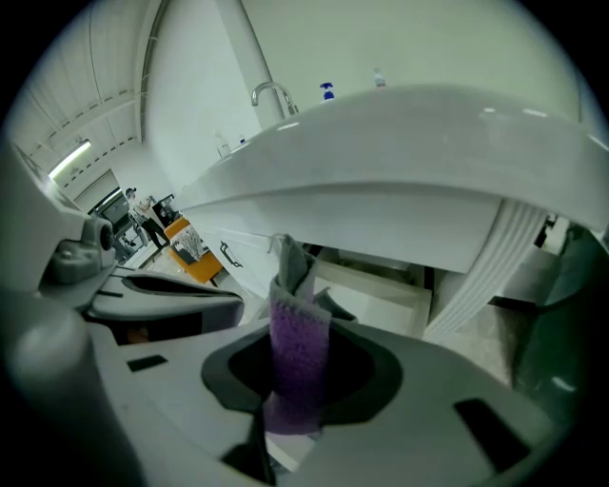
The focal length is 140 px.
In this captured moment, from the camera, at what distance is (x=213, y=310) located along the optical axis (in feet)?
0.269

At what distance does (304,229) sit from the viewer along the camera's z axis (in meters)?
0.190

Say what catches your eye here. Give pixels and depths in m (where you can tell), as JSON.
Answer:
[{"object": "open drawer", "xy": [381, 296], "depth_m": 0.234}, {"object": "purple cloth", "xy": [297, 332]}]

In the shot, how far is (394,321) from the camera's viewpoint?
208mm

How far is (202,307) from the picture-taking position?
74 millimetres

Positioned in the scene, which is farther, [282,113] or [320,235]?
[282,113]

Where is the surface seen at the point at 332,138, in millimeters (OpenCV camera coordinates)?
(15, -59, 68)

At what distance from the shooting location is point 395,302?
22.2 cm

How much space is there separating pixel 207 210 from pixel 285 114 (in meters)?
0.715

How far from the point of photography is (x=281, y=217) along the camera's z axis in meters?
0.198

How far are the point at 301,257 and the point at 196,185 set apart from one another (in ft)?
0.811

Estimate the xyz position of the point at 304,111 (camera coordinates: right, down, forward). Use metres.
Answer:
(-0.001, -0.077, 0.065)

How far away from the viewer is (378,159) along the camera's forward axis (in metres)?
0.063

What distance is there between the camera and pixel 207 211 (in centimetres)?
35.6

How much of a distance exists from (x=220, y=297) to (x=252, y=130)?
0.851m

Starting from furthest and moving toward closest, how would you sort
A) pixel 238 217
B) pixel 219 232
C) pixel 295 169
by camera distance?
pixel 219 232
pixel 238 217
pixel 295 169

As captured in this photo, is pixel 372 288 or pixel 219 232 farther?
pixel 219 232

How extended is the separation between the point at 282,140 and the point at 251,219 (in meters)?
0.184
